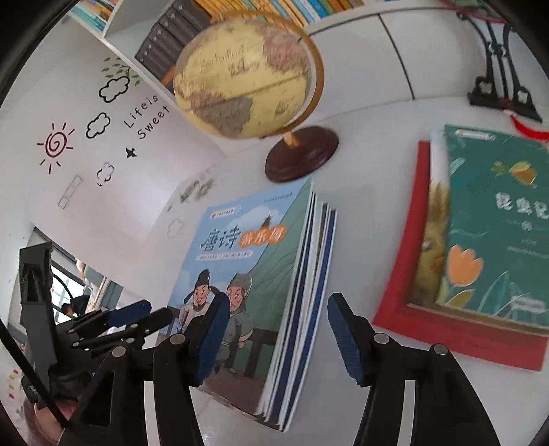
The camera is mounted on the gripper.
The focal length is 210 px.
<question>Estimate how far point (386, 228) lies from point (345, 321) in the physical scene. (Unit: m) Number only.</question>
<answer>0.132</answer>
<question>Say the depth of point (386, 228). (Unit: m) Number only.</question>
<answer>0.186</answer>
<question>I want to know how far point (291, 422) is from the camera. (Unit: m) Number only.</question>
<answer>0.134</answer>
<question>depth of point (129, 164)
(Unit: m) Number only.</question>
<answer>1.203</answer>
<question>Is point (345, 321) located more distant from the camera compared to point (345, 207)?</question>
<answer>no</answer>
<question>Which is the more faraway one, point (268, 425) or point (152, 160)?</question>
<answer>point (152, 160)</answer>
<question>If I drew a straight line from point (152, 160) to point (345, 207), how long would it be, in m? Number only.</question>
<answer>1.651</answer>
